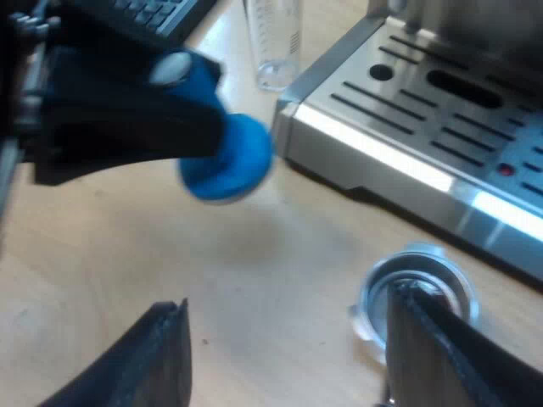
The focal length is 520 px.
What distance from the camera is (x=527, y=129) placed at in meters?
0.339

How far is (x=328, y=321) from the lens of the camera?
327 millimetres

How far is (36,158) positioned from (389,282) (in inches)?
7.25

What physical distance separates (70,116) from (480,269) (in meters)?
0.270

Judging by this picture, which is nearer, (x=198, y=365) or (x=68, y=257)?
(x=198, y=365)

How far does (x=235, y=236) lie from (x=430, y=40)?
20.9 centimetres

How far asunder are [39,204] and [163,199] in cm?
9.3

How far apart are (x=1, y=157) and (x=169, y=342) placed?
0.371 feet

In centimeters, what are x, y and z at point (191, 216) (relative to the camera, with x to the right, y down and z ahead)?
(-6.5, 0.3, 38.0)

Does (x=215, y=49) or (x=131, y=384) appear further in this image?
(x=215, y=49)

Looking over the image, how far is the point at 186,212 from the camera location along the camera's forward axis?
38.3 centimetres

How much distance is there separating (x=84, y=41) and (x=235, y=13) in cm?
33.5

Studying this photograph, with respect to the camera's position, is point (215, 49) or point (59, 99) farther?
point (215, 49)

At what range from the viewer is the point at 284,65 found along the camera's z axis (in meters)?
0.438

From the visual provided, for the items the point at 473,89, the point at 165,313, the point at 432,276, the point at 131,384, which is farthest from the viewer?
the point at 473,89

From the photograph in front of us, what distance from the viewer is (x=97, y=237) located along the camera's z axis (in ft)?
1.224

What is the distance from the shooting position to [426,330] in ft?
0.308

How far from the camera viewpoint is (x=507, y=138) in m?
0.334

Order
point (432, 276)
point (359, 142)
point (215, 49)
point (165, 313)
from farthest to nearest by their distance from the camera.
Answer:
point (215, 49), point (359, 142), point (432, 276), point (165, 313)

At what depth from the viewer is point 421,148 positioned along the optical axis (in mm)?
333

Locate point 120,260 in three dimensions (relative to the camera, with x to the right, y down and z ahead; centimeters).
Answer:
(-11.0, 3.3, 36.1)

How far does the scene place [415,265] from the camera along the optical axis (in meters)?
0.279

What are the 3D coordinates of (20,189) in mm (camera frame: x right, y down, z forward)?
(-199, -18, 403)
